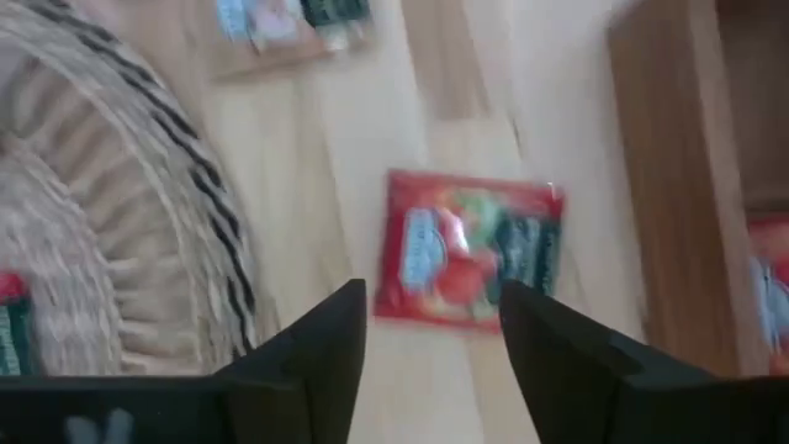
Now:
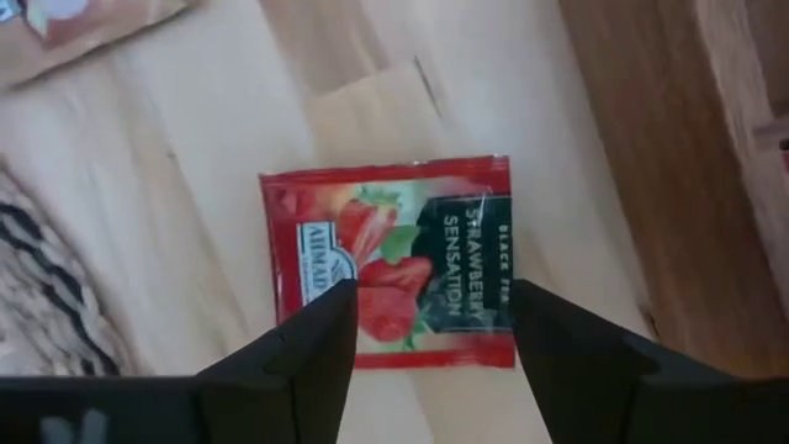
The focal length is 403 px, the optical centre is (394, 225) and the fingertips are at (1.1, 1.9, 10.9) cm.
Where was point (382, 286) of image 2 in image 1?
[460, 264]
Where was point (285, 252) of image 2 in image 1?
[395, 227]
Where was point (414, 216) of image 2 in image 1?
[492, 218]
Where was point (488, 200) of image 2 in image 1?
[548, 215]
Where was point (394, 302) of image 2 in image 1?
[466, 277]
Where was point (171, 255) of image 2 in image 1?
[308, 217]
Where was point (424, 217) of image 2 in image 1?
[499, 220]
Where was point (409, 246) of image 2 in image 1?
[485, 238]
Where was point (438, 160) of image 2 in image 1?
[516, 183]
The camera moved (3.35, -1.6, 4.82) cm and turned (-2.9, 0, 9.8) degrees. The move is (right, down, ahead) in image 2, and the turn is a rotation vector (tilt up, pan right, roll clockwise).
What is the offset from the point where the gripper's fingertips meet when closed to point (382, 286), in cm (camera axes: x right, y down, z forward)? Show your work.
Same point in image 1: (460, 264)
Lens distortion: small
With the camera's turn undone = (460, 264) rotated by (2.9, 0, -9.8) degrees = (464, 232)
Shift in x = 464 - 382 = 82 px
Pixels from centre = 464 - 394 = 70 px
Depth = (focal length * move right - pixels from centre * move ahead) / shift = (403 * 3.35 - 70 * 4.82) / 82 = (1350.05 - 337.4) / 82 = 1012.65 / 82 = 12.3 cm
Right of the camera = (x - centre x) * depth / focal length = (382 - 394) * 12.3 / 403 = -0.4 cm
Down from the camera = (y - centre y) * depth / focal length = (286 - 225) * 12.3 / 403 = 1.9 cm
Offset = (right, down, depth) - fingertips = (-0.4, 1.9, 12.3) - (1.1, 1.9, 10.9) = (-1.5, 0.0, 1.4) cm
Is that point where the fingertips would close? maybe
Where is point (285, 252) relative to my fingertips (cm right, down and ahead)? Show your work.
Same point in image 1: (395, 227)
Lens distortion: small
With the camera's turn undone = (395, 227) rotated by (2.9, 0, -9.8) degrees = (394, 206)
Shift in x = 394 - 285 = 109 px
Pixels from centre = 394 - 394 = 0 px
Depth = (focal length * move right - pixels from centre * move ahead) / shift = (403 * 3.35 - 0 * 4.82) / 109 = (1350.05 - 0) / 109 = 1350.05 / 109 = 12.4 cm
Right of the camera = (x - centre x) * depth / focal length = (285 - 394) * 12.4 / 403 = -3.4 cm
Down from the camera = (y - centre y) * depth / focal length = (252 - 225) * 12.4 / 403 = 0.8 cm
Offset = (right, down, depth) - fingertips = (-3.4, 0.8, 12.4) - (1.1, 1.9, 10.9) = (-4.5, -1.1, 1.5) cm
Is that point where the fingertips would close? no
